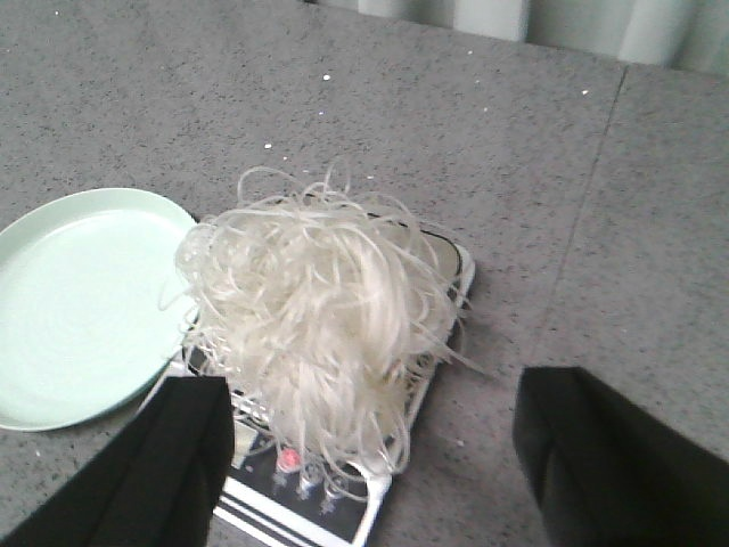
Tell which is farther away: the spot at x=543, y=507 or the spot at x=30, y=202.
The spot at x=30, y=202

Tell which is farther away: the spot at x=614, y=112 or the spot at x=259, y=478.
The spot at x=614, y=112

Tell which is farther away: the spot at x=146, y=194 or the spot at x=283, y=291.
The spot at x=146, y=194

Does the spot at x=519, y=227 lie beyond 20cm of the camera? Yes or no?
Yes

